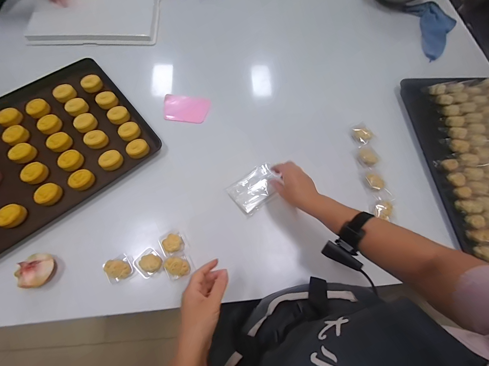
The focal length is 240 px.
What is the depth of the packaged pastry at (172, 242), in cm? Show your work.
Endpoints: (161, 248), (183, 239)
True size ≈ 5.3 cm
Size in pixels = √((183 − 161)² + (248 − 239)²) = 24 px
Depth = focal length × true size / size in pixels = 240 × 5.3 / 24 = 53.0 cm
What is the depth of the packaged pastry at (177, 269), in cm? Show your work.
Endpoints: (163, 267), (191, 267)
True size ≈ 6.1 cm
Size in pixels = 191 − 163 = 28 px
Depth = focal length × true size / size in pixels = 240 × 6.1 / 28 = 52.3 cm
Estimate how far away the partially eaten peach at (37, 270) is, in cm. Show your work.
Endpoints: (14, 272), (55, 271)
True size ≈ 8.0 cm
Size in pixels = √((55 − 14)² + (272 − 271)²) = 41 px
Depth = focal length × true size / size in pixels = 240 × 8.0 / 41 = 46.8 cm
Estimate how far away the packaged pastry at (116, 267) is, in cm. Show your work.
Endpoints: (105, 274), (130, 263)
True size ≈ 5.8 cm
Size in pixels = √((130 − 105)² + (274 − 263)²) = 27 px
Depth = focal length × true size / size in pixels = 240 × 5.8 / 27 = 51.6 cm
